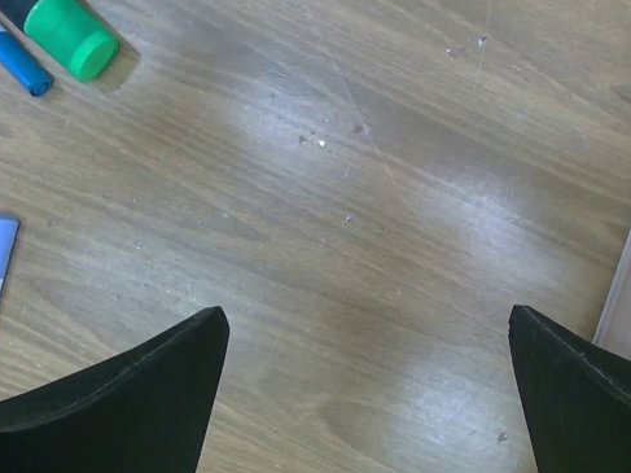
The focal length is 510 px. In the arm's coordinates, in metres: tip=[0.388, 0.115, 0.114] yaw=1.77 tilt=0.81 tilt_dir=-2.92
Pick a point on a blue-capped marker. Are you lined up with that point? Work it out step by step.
Blue-capped marker: at (0, 230)
Going straight down, the gripper lands at: (378, 279)
Gap right in the picture ≈ -0.181 m
Gap up in the picture ≈ 0.026 m
Picture right, in the arm's axes = (cos(yaw), sin(yaw)) = (cos(1.77), sin(1.77)) = (-0.198, 0.980)
Picture up, in the arm's axes = (-sin(yaw), cos(yaw)) = (-0.980, -0.198)
Move = gap right × picture right + gap up × picture up = -0.181 × (-0.198, 0.980) + 0.026 × (-0.980, -0.198) = (0.010, -0.183) m
Goal = tip + move = (0.388, 0.115) + (0.010, -0.183) = (0.398, -0.068) m
Distance to move = √(0.010² + (-0.183)²) = 0.183 m
Lined up (within 0.02 m)? 0.183 ≥ 0.02, so no
